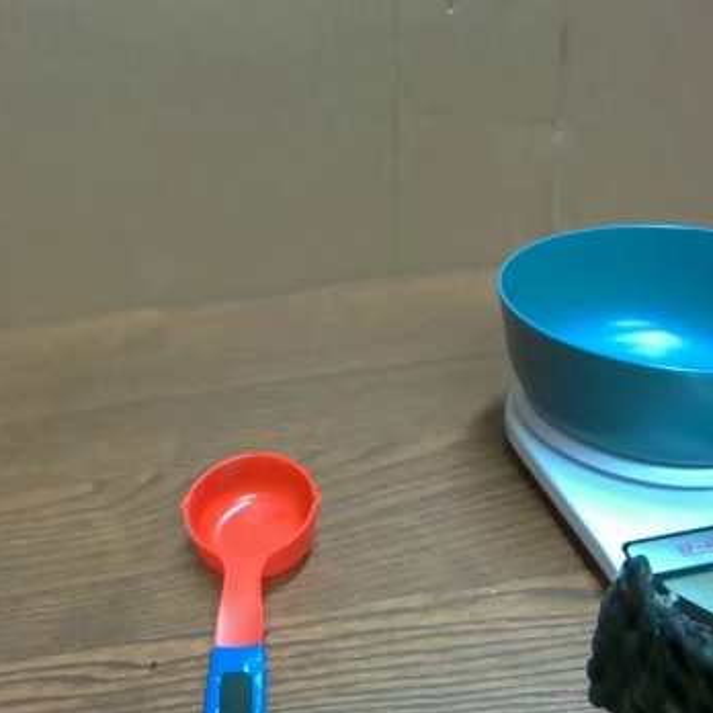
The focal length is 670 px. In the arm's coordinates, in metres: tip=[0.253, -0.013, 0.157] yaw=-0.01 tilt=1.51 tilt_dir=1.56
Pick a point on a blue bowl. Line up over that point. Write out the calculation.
Blue bowl: pixel (697, 339)
Where the gripper would land: below the image
Error right in the image: about 0.228 m
Error up in the image: about 0.276 m
Image right, in the arm's axes = (cos(yaw), sin(yaw)) = (cos(-0.01), sin(-0.01)) = (1.000, -0.010)
Image up, in the arm's axes = (-sin(yaw), cos(yaw)) = (0.010, 1.000)
Move = error right * image right + error up * image up = 0.228 * (1.000, -0.010) + 0.276 * (0.010, 1.000) = (0.231, 0.274) m
Goal = tip + move = (0.253, -0.013) + (0.231, 0.274) = (0.484, 0.261) m
Length of the move = sqrt(0.231^2 + 0.274^2) = 0.358 m
Lined up already (within 0.02 m)? 0.358 >= 0.02, so no
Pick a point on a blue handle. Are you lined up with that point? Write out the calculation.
Blue handle: pixel (234, 693)
Where the gripper would land: below the image
Error right in the image: about -0.032 m
Error up in the image: about 0.093 m
Image right, in the arm's axes = (cos(yaw), sin(yaw)) = (cos(-0.01), sin(-0.01)) = (1.000, -0.010)
Image up, in the arm's axes = (-sin(yaw), cos(yaw)) = (0.010, 1.000)
Move = error right * image right + error up * image up = -0.032 * (1.000, -0.010) + 0.093 * (0.010, 1.000) = (-0.031, 0.093) m
Goal = tip + move = (0.253, -0.013) + (-0.031, 0.093) = (0.222, 0.080) m
Length of the move = sqrt((-0.031)^2 + 0.093^2) = 0.098 m
Lined up (within 0.02 m)? 0.098 >= 0.02, so no
